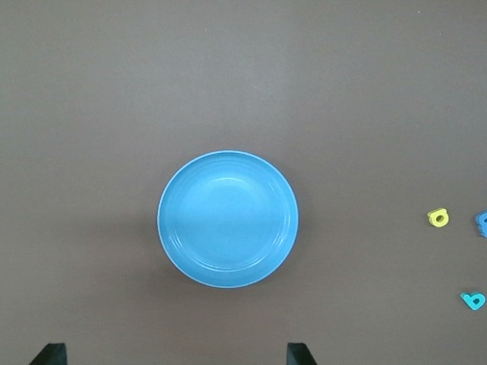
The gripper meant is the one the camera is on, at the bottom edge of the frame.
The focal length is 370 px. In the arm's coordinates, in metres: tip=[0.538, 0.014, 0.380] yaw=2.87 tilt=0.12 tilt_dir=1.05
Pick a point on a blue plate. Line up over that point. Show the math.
Blue plate: at (227, 220)
Spot straight below the gripper: (201, 198)
Gap right in the picture ≈ 0.037 m
Gap up in the picture ≈ -0.031 m
Picture right, in the arm's axes = (cos(yaw), sin(yaw)) = (cos(2.87), sin(2.87)) = (-0.963, 0.268)
Picture up, in the arm's axes = (-sin(yaw), cos(yaw)) = (-0.268, -0.963)
Move = gap right × picture right + gap up × picture up = 0.037 × (-0.963, 0.268) + (-0.031) × (-0.268, -0.963) = (-0.027, 0.040) m
New position = tip + move = (0.538, 0.014) + (-0.027, 0.040) = (0.511, 0.054) m
Length of the move = √((-0.027)² + 0.040²) = 0.048 m
Lined up before the move (within 0.02 m)? 0.048 ≥ 0.02, so no
